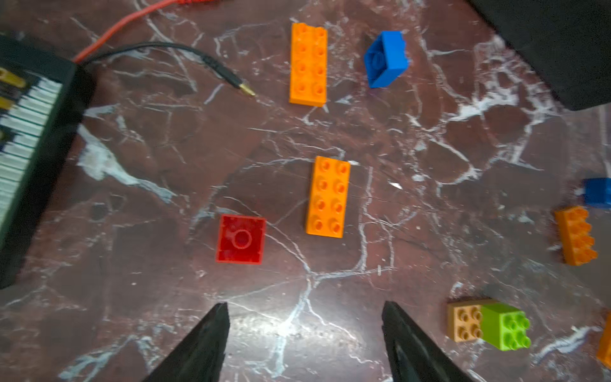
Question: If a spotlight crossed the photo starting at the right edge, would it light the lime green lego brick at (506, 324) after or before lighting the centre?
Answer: before

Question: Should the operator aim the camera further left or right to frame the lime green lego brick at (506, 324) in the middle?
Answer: right

